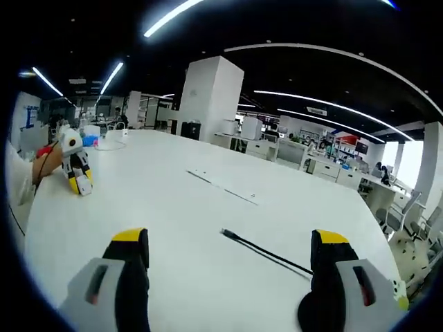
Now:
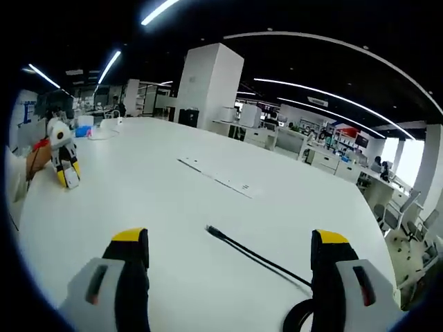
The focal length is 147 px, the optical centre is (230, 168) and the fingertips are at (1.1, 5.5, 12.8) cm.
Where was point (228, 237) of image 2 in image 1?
[242, 238]
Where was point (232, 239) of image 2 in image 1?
[246, 240]
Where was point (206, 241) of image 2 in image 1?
[219, 243]
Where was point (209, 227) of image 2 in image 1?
[224, 230]
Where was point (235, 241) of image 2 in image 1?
[249, 241]
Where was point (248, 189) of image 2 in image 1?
[255, 198]
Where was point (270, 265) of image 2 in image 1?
[281, 261]
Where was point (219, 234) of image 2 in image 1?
[234, 236]
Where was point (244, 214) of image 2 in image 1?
[253, 218]
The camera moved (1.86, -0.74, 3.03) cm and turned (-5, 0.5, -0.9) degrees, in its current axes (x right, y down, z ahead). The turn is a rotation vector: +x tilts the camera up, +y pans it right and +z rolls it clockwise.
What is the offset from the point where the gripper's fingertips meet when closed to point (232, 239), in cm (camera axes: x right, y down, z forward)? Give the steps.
Match in image 1: (246, 240)
Lens distortion: small
With the camera's turn undone = (246, 240) rotated by (5, -0.5, 0.9) degrees = (243, 225)
Shift in y = 225 - 239 = -14 px
Pixels from centre = 225 - 168 = 57 px
Depth = (focal length * move down - pixels from centre * move ahead) / shift = (147 * (-0.74) - 57 * 3.03) / (-14) = (-108.78 - 172.71) / (-14) = -281.49 / (-14) = 20.1 cm
Right of the camera ~ 0.3 cm
Down from the camera ~ 10.6 cm
Offset = (right, down, depth) - fingertips = (0.3, 10.6, 20.1) - (1.1, 5.5, 12.8) = (-0.8, 5.1, 7.3) cm
If I closed now, would that point be between the fingertips? no
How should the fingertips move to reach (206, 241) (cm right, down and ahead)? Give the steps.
Match in image 1: (219, 243)
Lens distortion: small
With the camera's turn undone = (219, 243) rotated by (5, -0.5, 0.9) degrees = (217, 227)
Shift in y = 227 - 241 = -14 px
Pixels from centre = 227 - 168 = 59 px
Depth = (focal length * move down - pixels from centre * move ahead) / shift = (147 * (-0.74) - 59 * 3.03) / (-14) = (-108.78 - 178.77) / (-14) = -287.55 / (-14) = 20.5 cm
Right of the camera ~ -3.7 cm
Down from the camera ~ 11.3 cm
Offset = (right, down, depth) - fingertips = (-3.7, 11.3, 20.5) - (1.1, 5.5, 12.8) = (-4.8, 5.8, 7.7) cm
If I closed now, would that point be between the fingertips? no
